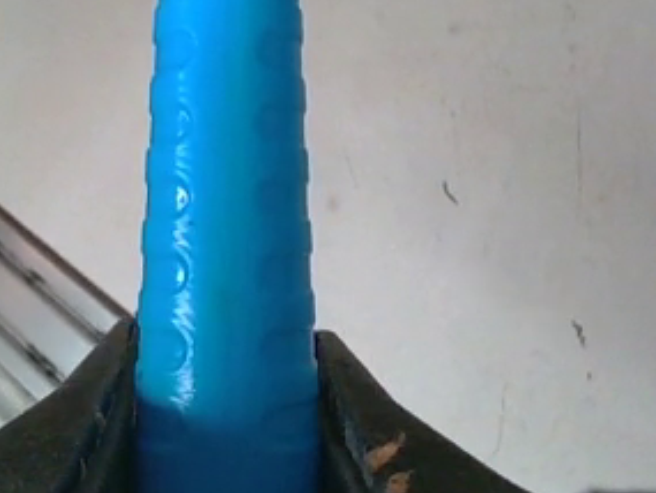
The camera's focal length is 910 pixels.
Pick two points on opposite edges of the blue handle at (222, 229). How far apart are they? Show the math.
Real span ≈ 2.0 cm
Endpoints: (143, 229), (307, 229)
Span in pixels = 307 - 143 = 164 px
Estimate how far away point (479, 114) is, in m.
0.42
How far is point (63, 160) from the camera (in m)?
0.50
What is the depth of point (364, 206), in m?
0.43
